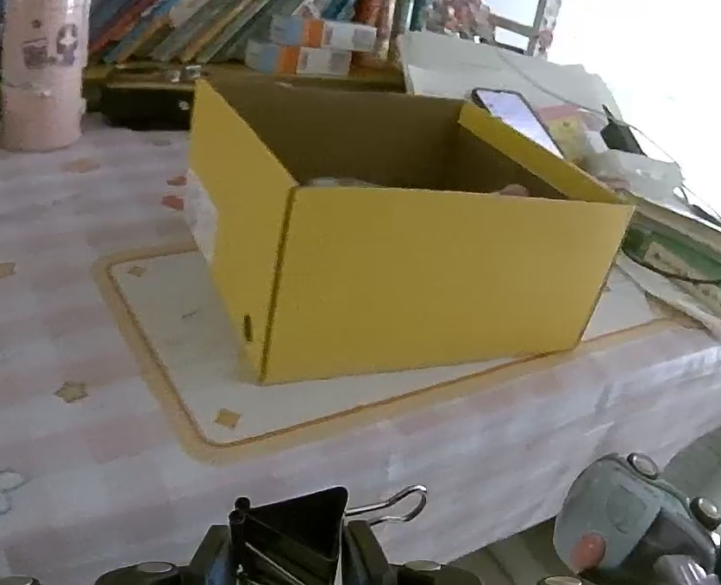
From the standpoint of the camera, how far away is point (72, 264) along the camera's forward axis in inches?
16.51

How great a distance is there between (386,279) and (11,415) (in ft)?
0.685

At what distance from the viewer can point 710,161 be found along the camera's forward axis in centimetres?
187.4

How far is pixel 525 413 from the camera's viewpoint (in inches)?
15.70

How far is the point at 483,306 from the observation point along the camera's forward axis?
38.8 centimetres

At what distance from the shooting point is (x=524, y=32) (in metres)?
1.047

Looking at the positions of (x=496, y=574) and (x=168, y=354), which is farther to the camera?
(x=496, y=574)

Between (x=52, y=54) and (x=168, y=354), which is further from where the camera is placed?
(x=52, y=54)

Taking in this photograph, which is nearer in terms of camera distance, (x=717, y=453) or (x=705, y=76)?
(x=717, y=453)

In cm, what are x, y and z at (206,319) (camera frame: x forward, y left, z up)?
(39.6, 9.6, -1.6)

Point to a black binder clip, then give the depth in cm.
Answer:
[296,549], 12.7 cm

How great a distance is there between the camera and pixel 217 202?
414 mm

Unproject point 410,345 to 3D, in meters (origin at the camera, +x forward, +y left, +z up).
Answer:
(0.380, -0.030, -0.031)

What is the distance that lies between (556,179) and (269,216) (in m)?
0.240

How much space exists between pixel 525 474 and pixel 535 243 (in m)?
0.175

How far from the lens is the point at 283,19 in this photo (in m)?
0.866

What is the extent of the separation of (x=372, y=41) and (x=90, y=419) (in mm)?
784

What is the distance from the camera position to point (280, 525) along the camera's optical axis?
0.131 m

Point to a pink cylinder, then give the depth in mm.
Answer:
(40, 70), 548 mm
